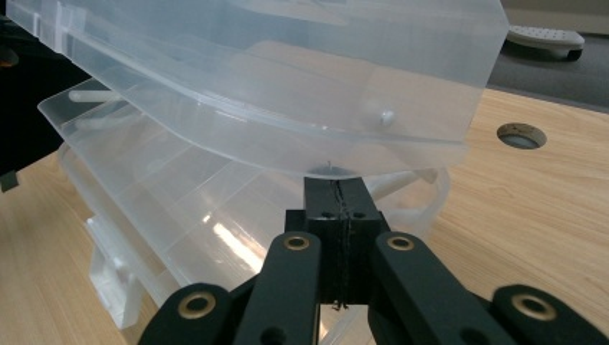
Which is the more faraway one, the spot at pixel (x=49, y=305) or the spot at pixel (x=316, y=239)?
spot at pixel (x=49, y=305)

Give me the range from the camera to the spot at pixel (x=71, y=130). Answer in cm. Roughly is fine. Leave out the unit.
29

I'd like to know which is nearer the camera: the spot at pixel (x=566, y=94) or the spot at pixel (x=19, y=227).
spot at pixel (x=19, y=227)

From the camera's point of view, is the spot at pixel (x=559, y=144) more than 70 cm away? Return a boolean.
false

